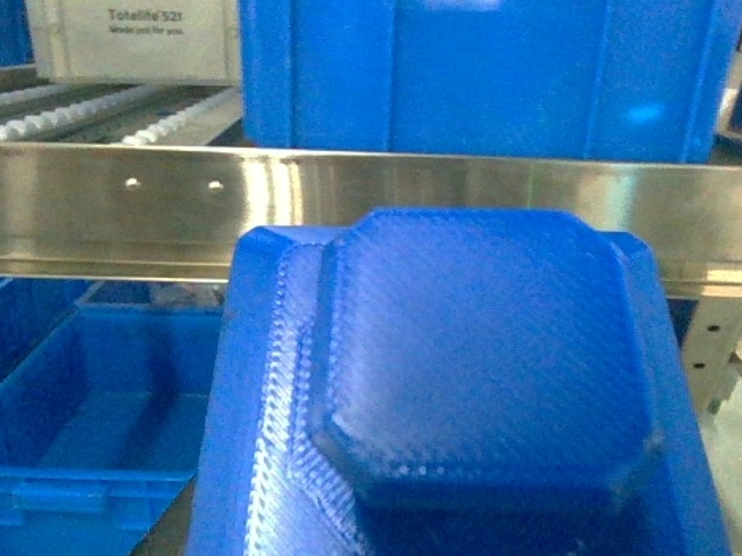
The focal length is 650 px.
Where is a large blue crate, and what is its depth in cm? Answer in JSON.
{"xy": [436, 21], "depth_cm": 40.5}
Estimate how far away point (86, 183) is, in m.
0.439
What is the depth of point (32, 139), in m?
0.679
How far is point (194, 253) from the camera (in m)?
0.456
